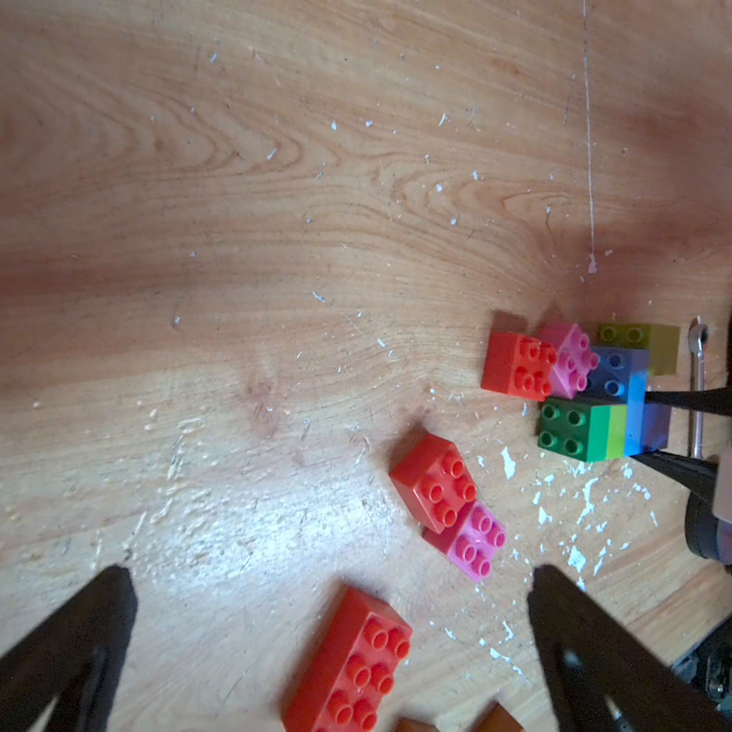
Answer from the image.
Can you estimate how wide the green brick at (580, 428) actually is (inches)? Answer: Around 1.3 in
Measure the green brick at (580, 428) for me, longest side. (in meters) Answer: Around 0.051 m
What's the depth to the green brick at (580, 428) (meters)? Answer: Around 0.242 m
